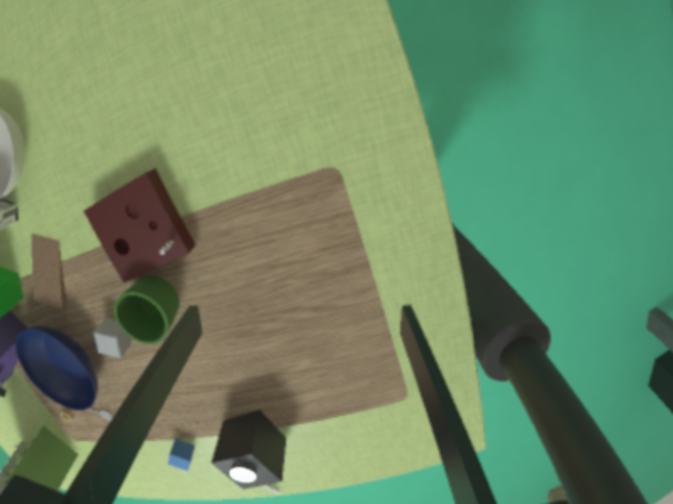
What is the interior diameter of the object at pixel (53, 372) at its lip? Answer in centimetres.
13
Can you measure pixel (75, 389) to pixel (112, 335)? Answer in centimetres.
17
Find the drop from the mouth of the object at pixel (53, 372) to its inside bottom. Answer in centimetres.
4
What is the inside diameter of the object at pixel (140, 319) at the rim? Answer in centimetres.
5
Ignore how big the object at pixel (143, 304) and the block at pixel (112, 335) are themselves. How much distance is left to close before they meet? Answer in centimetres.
3
